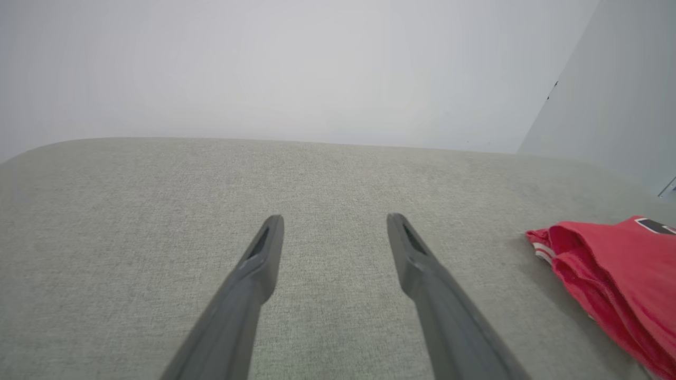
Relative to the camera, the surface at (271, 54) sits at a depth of 48.1 centimeters.
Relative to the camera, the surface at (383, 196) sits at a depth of 29.9 centimeters.
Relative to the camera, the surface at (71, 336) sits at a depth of 15.2 centimeters.
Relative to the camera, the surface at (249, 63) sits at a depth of 48.2 centimeters.
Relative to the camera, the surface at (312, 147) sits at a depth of 40.1 centimeters.
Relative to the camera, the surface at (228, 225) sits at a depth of 23.9 centimeters.
